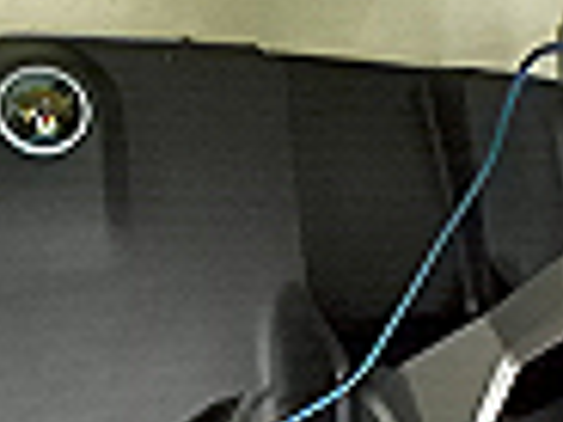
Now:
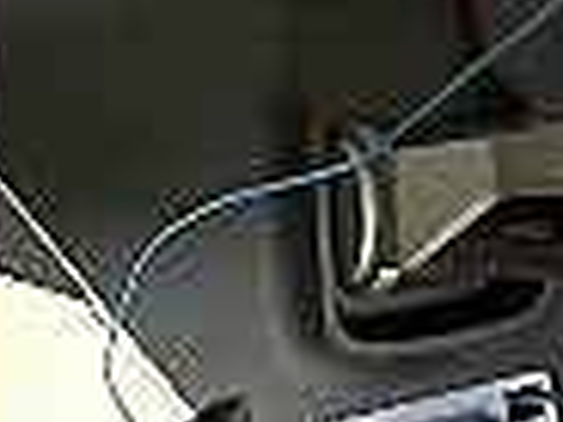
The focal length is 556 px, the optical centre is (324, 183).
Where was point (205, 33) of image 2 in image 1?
[215, 260]
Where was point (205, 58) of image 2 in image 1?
[214, 289]
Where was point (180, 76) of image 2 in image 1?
[187, 313]
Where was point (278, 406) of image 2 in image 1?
out of view
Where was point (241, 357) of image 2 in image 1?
out of view
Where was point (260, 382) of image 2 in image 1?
out of view
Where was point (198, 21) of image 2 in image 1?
[208, 246]
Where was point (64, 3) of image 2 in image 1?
[57, 237]
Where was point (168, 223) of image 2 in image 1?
out of view
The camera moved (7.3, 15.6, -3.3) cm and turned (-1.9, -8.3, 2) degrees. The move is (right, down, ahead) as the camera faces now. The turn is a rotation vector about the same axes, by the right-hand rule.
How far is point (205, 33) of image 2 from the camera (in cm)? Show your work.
In image 1: (215, 260)
Lens distortion: small
With the camera's turn undone = (215, 260) rotated by (1.9, 8.3, -2) degrees = (300, 242)
Disparity in y = 242 − 33 = 209 px
Pixels from centre = 242 − 183 = 59 px
Depth = (focal length × move down − pixels from centre × move ahead) ÷ disparity = (556 × 15.6 − 59 × (-3.3)) ÷ 209 = (8673.6 − (-194.7)) ÷ 209 = 8868.3 ÷ 209 = 42.4 cm
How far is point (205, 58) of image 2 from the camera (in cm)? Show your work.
In image 1: (214, 289)
Lens distortion: small
With the camera's turn undone = (214, 289) rotated by (1.9, 8.3, -2) degrees = (300, 271)
Disparity in y = 271 − 58 = 213 px
Pixels from centre = 271 − 183 = 88 px
Depth = (focal length × move down − pixels from centre × move ahead) ÷ disparity = (556 × 15.6 − 88 × (-3.3)) ÷ 213 = (8673.6 − (-290.4)) ÷ 213 = 8964 ÷ 213 = 42.1 cm
